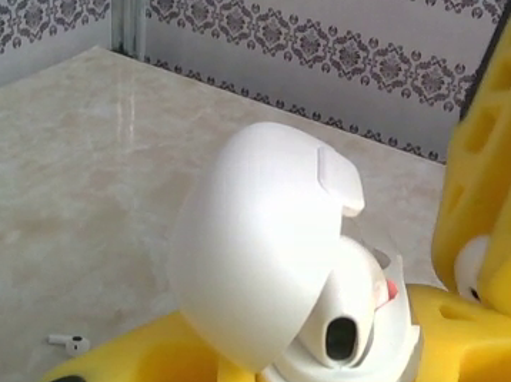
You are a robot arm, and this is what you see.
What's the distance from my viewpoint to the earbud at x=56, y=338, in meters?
0.391 meters, roughly.

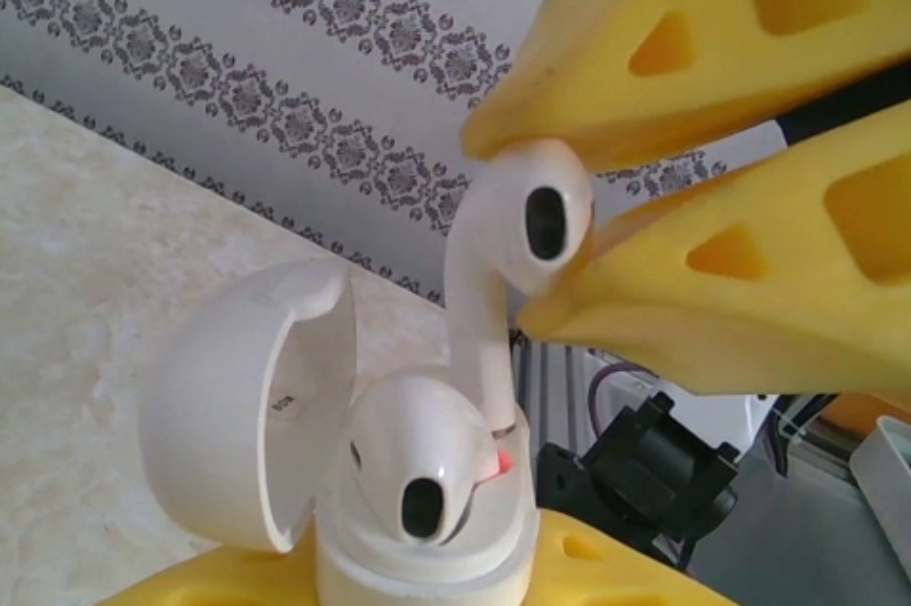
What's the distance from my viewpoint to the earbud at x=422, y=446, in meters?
0.065 meters, roughly.

